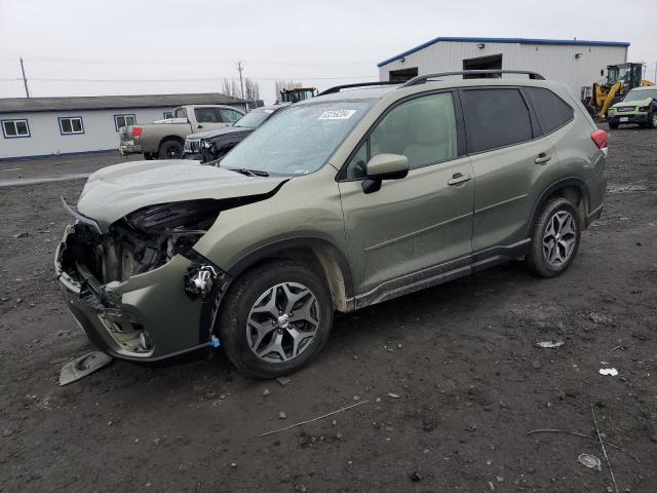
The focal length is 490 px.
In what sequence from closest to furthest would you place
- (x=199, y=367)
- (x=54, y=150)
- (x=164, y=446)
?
(x=164, y=446) → (x=199, y=367) → (x=54, y=150)

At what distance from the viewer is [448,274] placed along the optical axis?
12.8ft

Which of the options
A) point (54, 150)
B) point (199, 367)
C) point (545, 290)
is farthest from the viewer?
point (54, 150)

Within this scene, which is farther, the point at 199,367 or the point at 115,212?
the point at 199,367

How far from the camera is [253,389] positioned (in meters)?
3.19

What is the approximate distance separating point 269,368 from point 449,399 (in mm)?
1134

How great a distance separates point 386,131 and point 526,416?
207 cm

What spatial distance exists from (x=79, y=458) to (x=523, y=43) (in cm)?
3112

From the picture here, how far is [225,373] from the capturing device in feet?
11.2

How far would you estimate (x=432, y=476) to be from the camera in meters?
2.38

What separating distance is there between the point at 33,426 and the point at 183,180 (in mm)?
1753

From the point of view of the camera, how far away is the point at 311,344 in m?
3.34

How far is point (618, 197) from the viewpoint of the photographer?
8.30m

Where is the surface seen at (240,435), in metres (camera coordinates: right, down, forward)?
(-0.49, 1.06, 2.76)

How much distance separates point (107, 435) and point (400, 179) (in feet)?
8.14

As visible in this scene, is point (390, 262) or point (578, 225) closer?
point (390, 262)

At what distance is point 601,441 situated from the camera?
2553 mm

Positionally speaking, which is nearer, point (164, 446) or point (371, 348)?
point (164, 446)

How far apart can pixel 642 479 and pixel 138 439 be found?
8.47ft

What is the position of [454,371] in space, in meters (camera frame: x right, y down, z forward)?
(0.84, 0.83, 3.29)

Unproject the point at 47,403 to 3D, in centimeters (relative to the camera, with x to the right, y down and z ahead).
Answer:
(-182, 101, 320)

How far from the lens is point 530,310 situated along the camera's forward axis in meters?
4.14

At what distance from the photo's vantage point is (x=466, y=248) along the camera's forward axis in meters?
3.97
